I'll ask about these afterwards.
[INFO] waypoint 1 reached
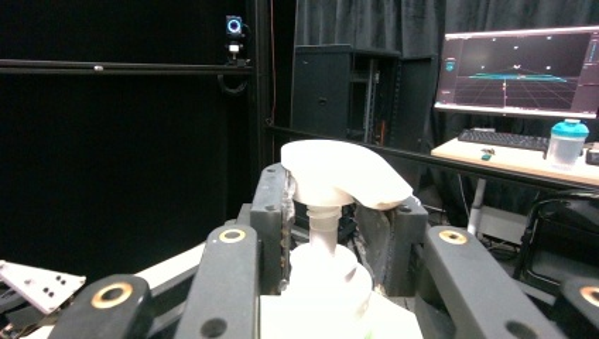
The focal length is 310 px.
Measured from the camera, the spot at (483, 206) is 5.0 feet away.
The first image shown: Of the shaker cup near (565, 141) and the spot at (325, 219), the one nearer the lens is the spot at (325, 219).
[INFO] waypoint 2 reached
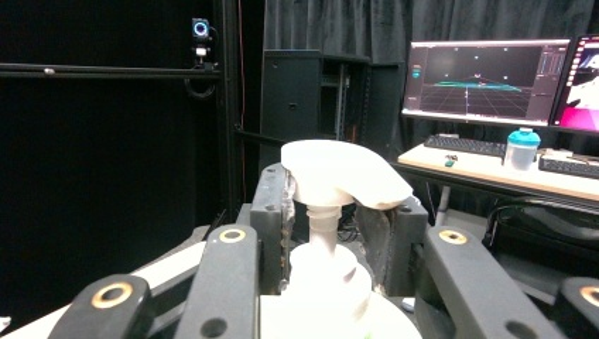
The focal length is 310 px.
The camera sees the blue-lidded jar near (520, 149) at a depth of 3.3 feet.
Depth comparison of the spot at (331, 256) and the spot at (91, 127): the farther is the spot at (91, 127).
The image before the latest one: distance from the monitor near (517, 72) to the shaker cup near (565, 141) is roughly 1.6 feet
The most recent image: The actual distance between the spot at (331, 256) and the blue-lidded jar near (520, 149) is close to 3.9 feet.
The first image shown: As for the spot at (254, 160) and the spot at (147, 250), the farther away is the spot at (254, 160).
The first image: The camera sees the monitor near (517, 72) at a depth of 4.3 feet.
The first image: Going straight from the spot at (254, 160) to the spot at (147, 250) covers 2.3 feet.
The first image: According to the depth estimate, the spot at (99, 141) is 3.9 feet from the camera.
